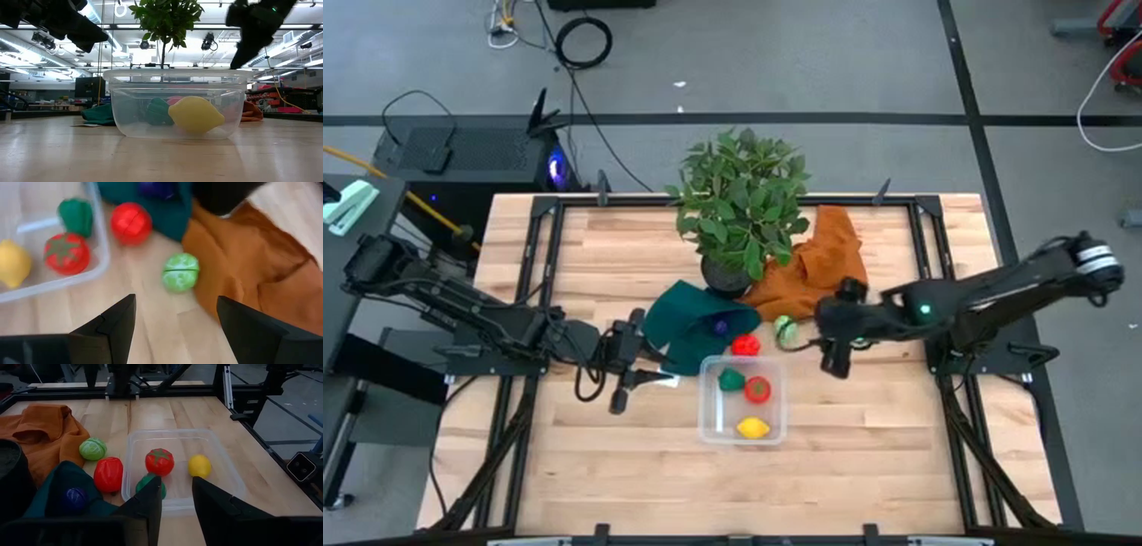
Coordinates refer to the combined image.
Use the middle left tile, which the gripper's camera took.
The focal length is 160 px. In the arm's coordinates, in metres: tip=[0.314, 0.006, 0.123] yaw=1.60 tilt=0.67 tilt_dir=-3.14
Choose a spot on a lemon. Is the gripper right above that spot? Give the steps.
Lemon: pixel (12, 263)
Going straight down, the gripper lands at: (166, 315)
Error right in the picture ≈ -0.192 m
Error up in the picture ≈ 0.058 m
Picture right, in the arm's axes = (cos(yaw), sin(yaw)) = (cos(1.60), sin(1.60)) = (-0.029, 1.000)
Picture up, in the arm's axes = (-sin(yaw), cos(yaw)) = (-1.000, -0.029)
Move = error right × picture right + error up × picture up = -0.192 × (-0.029, 1.000) + 0.058 × (-1.000, -0.029) = (-0.052, -0.194) m
Goal = tip + move = (0.314, 0.006) + (-0.052, -0.194) = (0.262, -0.188) m
Length of the move = √((-0.052)² + (-0.194)²) = 0.201 m
Lined up (within 0.02 m)? 0.201 ≥ 0.02, so no
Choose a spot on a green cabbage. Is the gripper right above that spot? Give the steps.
Green cabbage: pixel (181, 272)
Going straight down, the gripper lands at: (166, 315)
Error right in the picture ≈ 0.017 m
Error up in the picture ≈ 0.049 m
Picture right, in the arm's axes = (cos(yaw), sin(yaw)) = (cos(1.60), sin(1.60)) = (-0.029, 1.000)
Picture up, in the arm's axes = (-sin(yaw), cos(yaw)) = (-1.000, -0.029)
Move = error right × picture right + error up × picture up = 0.017 × (-0.029, 1.000) + 0.049 × (-1.000, -0.029) = (-0.049, 0.016) m
Goal = tip + move = (0.314, 0.006) + (-0.049, 0.016) = (0.265, 0.022) m
Length of the move = √((-0.049)² + 0.016²) = 0.052 m
Lined up (within 0.02 m)? 0.052 ≥ 0.02, so no
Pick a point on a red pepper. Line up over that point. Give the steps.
Red pepper: pixel (131, 222)
Going straight down, the gripper lands at: (166, 315)
Error right in the picture ≈ -0.046 m
Error up in the picture ≈ 0.109 m
Picture right, in the arm's axes = (cos(yaw), sin(yaw)) = (cos(1.60), sin(1.60)) = (-0.029, 1.000)
Picture up, in the arm's axes = (-sin(yaw), cos(yaw)) = (-1.000, -0.029)
Move = error right × picture right + error up × picture up = -0.046 × (-0.029, 1.000) + 0.109 × (-1.000, -0.029) = (-0.108, -0.049) m
Goal = tip + move = (0.314, 0.006) + (-0.108, -0.049) = (0.206, -0.043) m
Length of the move = √((-0.108)² + (-0.049)²) = 0.119 m
Lined up already (within 0.02 m)? 0.119 ≥ 0.02, so no
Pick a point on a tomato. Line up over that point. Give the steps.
Tomato: pixel (67, 253)
Going straight down, the gripper lands at: (166, 315)
Error right in the picture ≈ -0.121 m
Error up in the picture ≈ 0.067 m
Picture right, in the arm's axes = (cos(yaw), sin(yaw)) = (cos(1.60), sin(1.60)) = (-0.029, 1.000)
Picture up, in the arm's axes = (-sin(yaw), cos(yaw)) = (-1.000, -0.029)
Move = error right × picture right + error up × picture up = -0.121 × (-0.029, 1.000) + 0.067 × (-1.000, -0.029) = (-0.063, -0.123) m
Goal = tip + move = (0.314, 0.006) + (-0.063, -0.123) = (0.251, -0.117) m
Length of the move = √((-0.063)² + (-0.123)²) = 0.138 m
Lined up already (within 0.02 m)? 0.138 ≥ 0.02, so no
